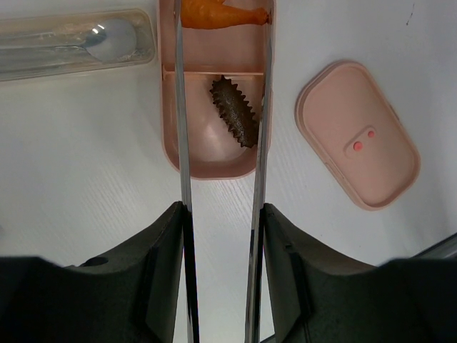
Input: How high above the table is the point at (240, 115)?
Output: about 2.4 centimetres
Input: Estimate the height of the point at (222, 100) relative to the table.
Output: about 2.7 centimetres
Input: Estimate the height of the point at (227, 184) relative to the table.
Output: about 0.0 centimetres
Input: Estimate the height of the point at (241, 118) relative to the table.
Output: about 2.4 centimetres
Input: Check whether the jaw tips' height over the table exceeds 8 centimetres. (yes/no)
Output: yes
